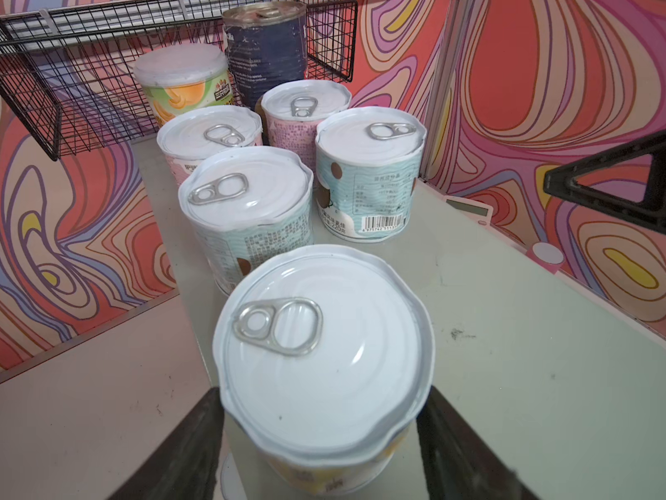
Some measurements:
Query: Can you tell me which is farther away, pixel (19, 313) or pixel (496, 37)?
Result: Pixel (496, 37)
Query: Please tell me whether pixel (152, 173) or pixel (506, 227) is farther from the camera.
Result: Pixel (506, 227)
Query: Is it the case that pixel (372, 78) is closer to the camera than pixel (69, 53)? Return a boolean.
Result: False
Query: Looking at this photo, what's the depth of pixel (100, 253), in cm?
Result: 50.2 cm
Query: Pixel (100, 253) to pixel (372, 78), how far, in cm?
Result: 66.2 cm
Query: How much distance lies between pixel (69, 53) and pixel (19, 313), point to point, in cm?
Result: 43.6 cm
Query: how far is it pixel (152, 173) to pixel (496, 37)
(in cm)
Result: 71.9 cm
